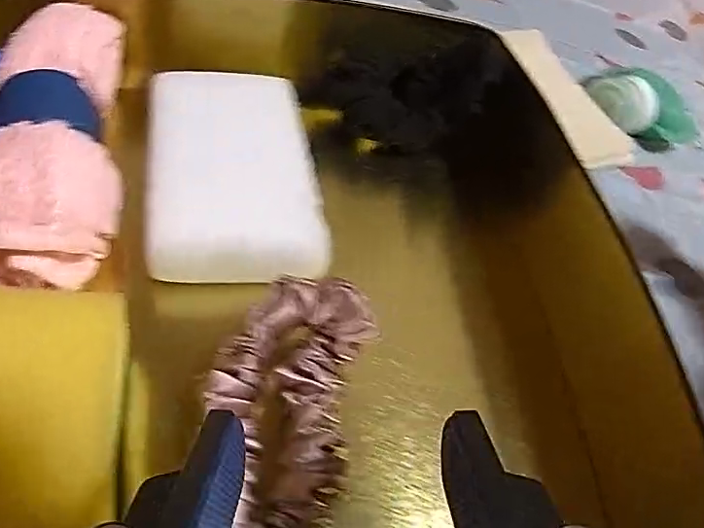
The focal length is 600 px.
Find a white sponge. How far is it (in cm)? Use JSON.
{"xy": [233, 180], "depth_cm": 19.5}
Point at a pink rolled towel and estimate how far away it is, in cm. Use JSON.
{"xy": [44, 161], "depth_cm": 15.9}
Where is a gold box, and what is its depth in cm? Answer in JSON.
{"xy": [588, 325], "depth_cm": 18.8}
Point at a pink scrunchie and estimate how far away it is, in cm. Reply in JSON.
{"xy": [281, 394], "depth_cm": 15.8}
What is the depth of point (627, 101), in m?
0.315
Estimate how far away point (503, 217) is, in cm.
24.3
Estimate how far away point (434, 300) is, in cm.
21.2
